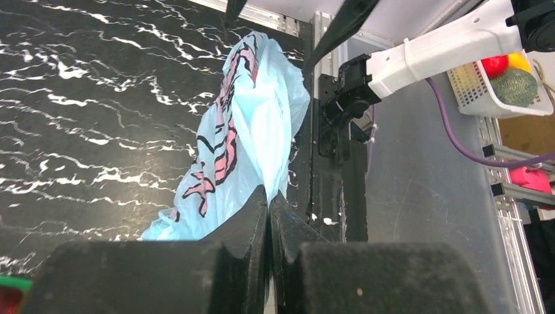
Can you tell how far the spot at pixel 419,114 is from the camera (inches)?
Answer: Around 28.2 inches
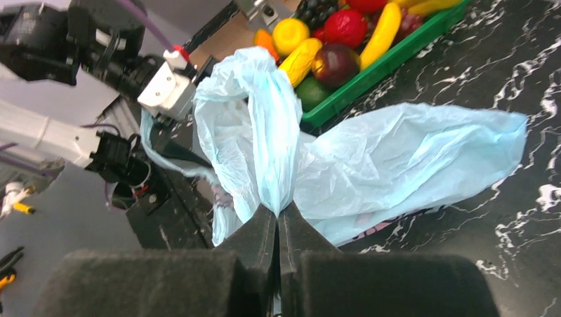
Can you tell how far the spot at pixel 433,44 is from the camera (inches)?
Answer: Around 22.1 inches
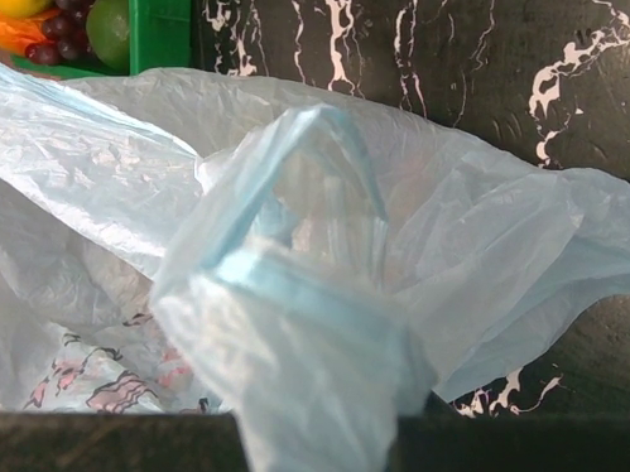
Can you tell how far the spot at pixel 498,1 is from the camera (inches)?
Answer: Around 12.1 inches
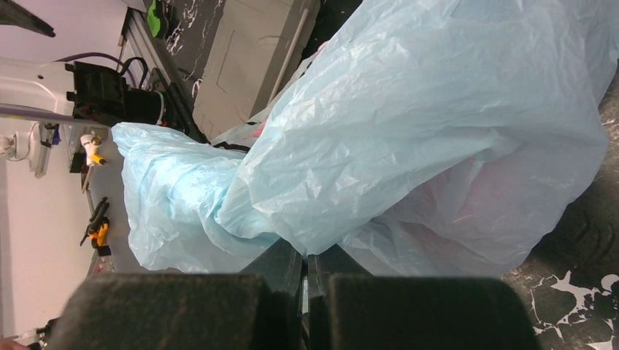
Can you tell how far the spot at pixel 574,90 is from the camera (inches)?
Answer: Around 4.0 inches
